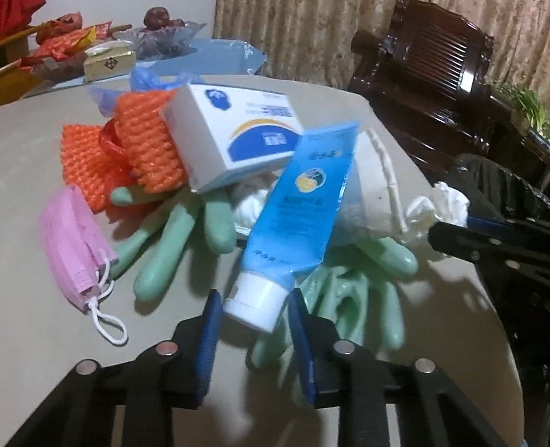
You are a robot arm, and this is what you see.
(1) Depth to the surface at (326, 80), please.
Solution: About 195.6 centimeters
(2) Which one is more distant from the lens: the surface at (60, 41) or the surface at (50, 294)?
Solution: The surface at (60, 41)
(3) Depth order question: does the surface at (29, 157) come after the surface at (257, 84) going away from the camera? (Y/N)
Solution: N
(4) how far away is the surface at (128, 174) from the camera in this shot
Solution: About 17.3 centimeters
(5) Estimate depth: the surface at (116, 238).
Solution: About 17.5 centimeters
(6) How far from the surface at (116, 238) is the surface at (29, 157)?
Solution: About 22.3 centimeters
(7) how far away is the surface at (257, 84) from the surface at (128, 174)
Solution: About 34.6 centimeters
